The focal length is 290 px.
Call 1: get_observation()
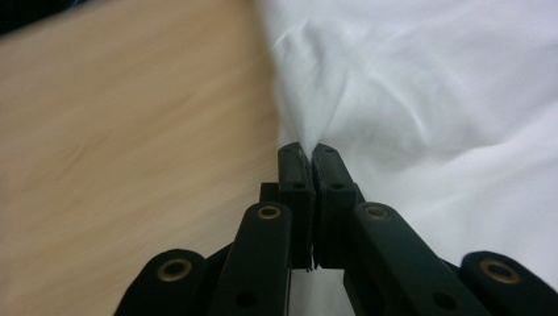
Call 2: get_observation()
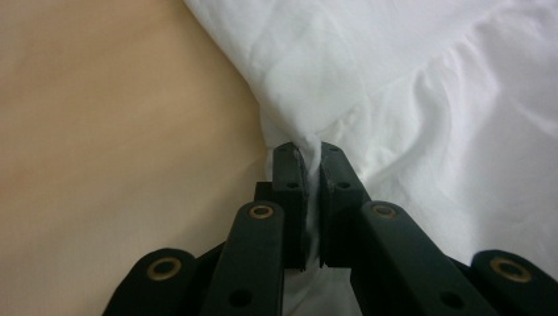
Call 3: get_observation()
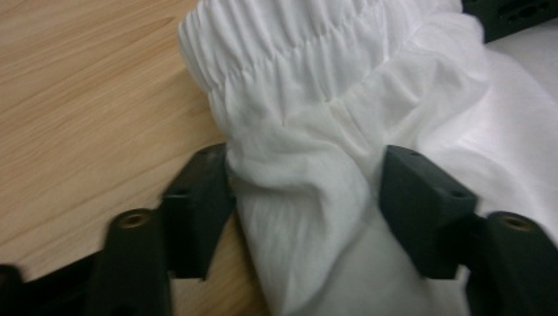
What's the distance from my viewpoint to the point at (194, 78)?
11.3 cm

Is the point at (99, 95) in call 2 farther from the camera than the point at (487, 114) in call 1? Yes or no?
No

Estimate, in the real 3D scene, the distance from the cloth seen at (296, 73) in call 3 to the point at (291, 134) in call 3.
2.4 cm

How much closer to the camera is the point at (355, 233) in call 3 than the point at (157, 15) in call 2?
5.8 cm

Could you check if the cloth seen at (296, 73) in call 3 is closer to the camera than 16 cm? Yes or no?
Yes

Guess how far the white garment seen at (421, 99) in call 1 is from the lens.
17.9 cm

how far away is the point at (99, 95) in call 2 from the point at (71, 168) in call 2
3.8 cm

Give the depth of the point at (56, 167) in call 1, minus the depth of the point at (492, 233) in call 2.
10.0 cm

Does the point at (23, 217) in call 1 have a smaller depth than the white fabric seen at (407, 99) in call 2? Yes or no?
No

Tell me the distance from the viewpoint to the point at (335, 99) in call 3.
11.5 cm

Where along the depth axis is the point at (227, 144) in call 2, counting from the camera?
13.3 cm

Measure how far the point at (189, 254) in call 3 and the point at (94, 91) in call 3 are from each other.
9.9 cm

